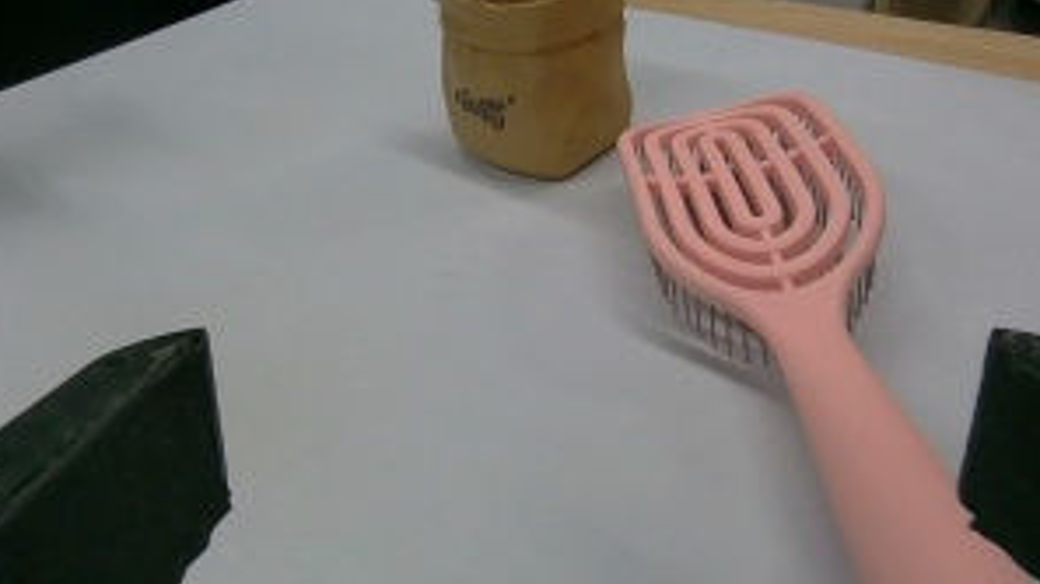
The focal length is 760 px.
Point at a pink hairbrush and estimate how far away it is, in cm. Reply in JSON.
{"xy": [754, 190], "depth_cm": 24.1}
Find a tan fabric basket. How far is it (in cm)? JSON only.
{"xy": [534, 36], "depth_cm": 28.8}
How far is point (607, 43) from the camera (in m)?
0.305
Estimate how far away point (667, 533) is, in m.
0.190
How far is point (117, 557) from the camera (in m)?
0.070
